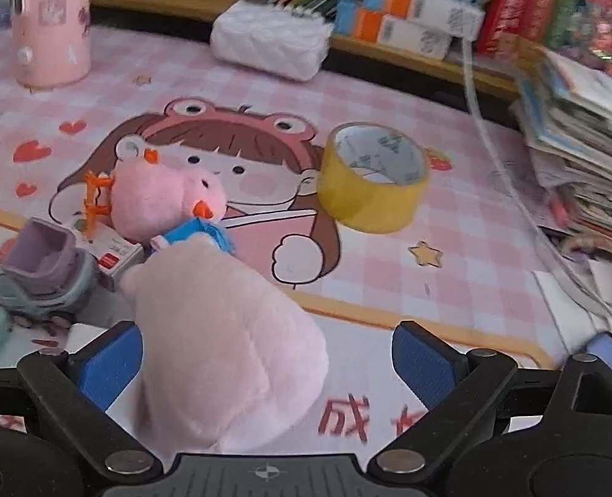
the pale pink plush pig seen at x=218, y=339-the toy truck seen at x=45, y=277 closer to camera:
the pale pink plush pig
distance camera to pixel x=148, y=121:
372 mm
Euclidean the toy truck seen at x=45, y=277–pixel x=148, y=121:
223 mm
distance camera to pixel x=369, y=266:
304 mm
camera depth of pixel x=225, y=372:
157 mm
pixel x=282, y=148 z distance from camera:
381 mm
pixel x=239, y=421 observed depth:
156 mm
